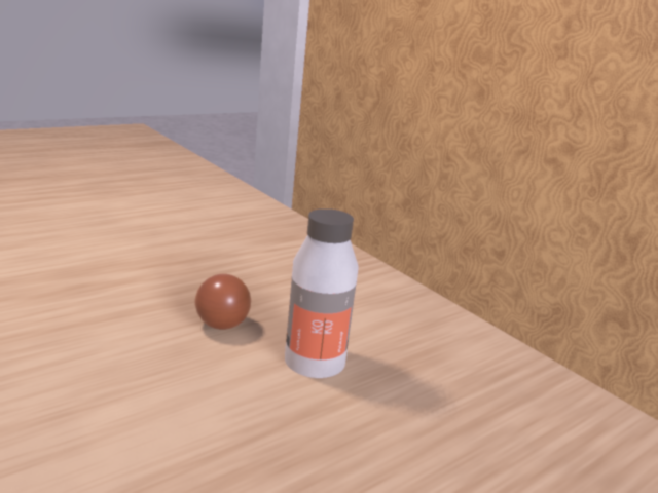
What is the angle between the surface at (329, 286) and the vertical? 0 degrees.
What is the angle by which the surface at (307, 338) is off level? 90 degrees.
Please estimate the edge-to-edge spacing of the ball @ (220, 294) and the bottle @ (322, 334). 1.5 inches.
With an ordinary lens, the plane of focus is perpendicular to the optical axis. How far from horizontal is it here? 67 degrees.
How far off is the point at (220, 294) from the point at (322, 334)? 3.4 inches.
